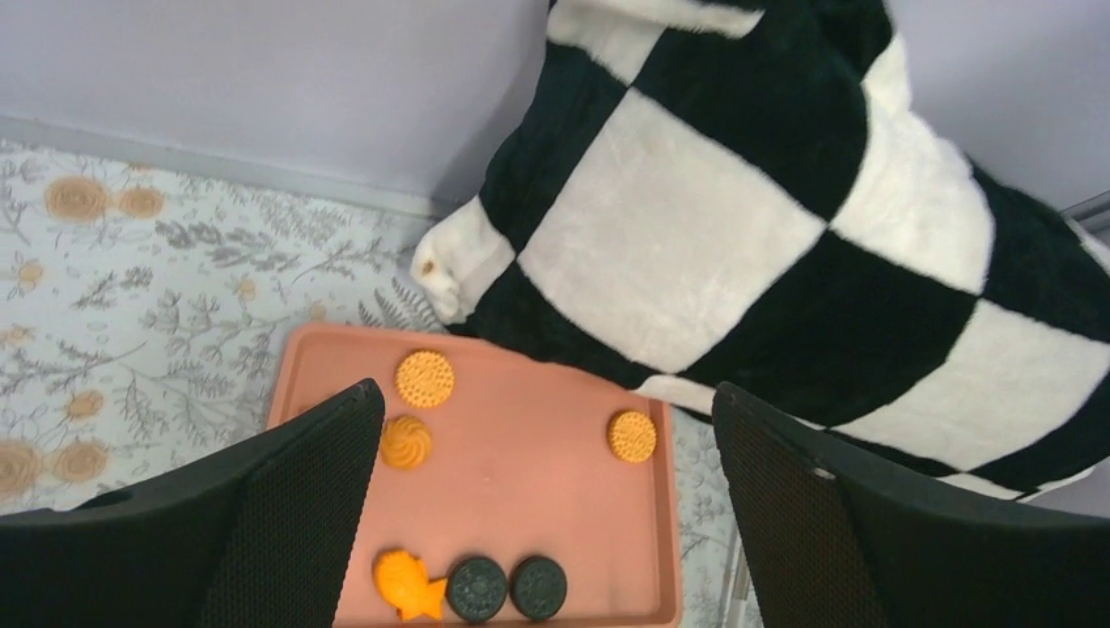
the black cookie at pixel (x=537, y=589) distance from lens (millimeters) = 438
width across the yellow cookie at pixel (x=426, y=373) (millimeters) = 46
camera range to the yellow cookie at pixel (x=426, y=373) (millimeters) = 460
